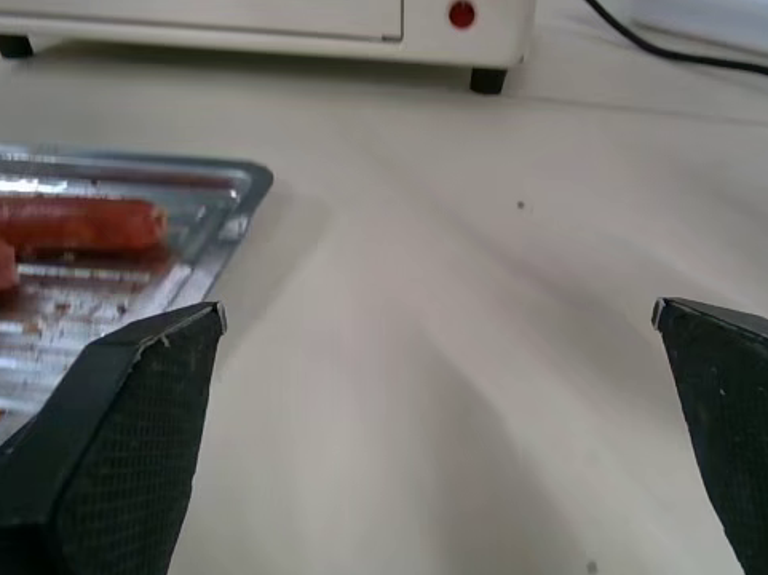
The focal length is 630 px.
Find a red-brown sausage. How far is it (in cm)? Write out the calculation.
Pixel: (31, 222)
Edge pixels: (36, 250), (37, 197)
Apparent size = sqrt((37 - 36)^2 + (250 - 197)^2) = 53 px
Physical size ≈ 1.6 cm
Depth = focal length * physical size / apparent size = 630 * 1.6 / 53 = 19.0 cm
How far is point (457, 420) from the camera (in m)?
0.154
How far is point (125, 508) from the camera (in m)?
0.067
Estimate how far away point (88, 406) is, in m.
0.065
